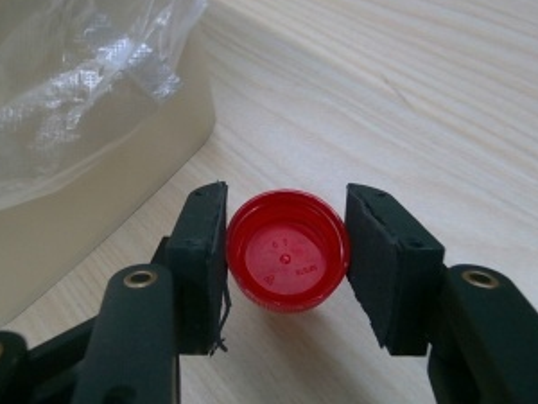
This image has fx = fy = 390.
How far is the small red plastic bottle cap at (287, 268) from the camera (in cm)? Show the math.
Physical span: about 2.8 cm
Endpoints: (287, 191), (287, 311)
Span in pixels = 311 - 191 = 120 px
Depth = focal length * physical span / span in pixels = 390 * 2.8 / 120 = 9.1 cm
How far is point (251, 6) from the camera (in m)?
0.221
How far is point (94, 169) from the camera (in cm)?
12.6
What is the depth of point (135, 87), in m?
0.099
